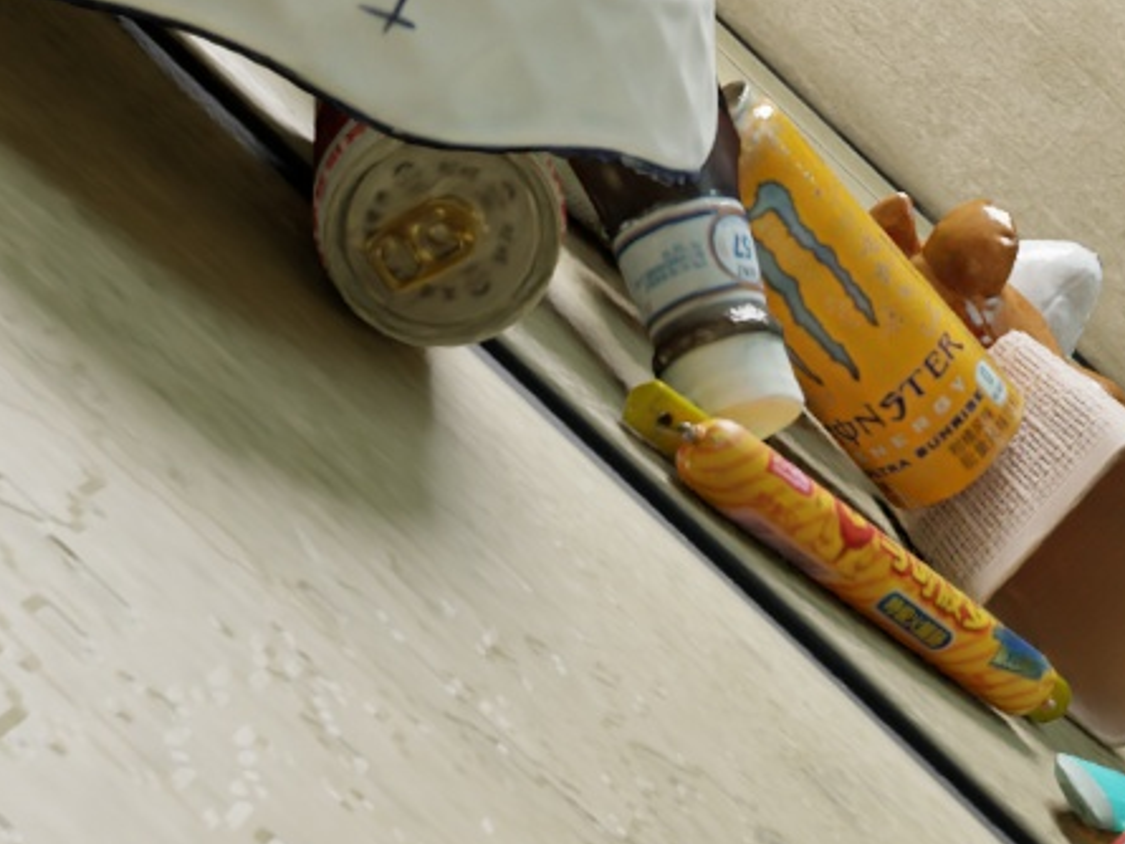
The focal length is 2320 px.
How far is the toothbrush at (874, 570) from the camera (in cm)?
65.8
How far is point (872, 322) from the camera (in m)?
0.727
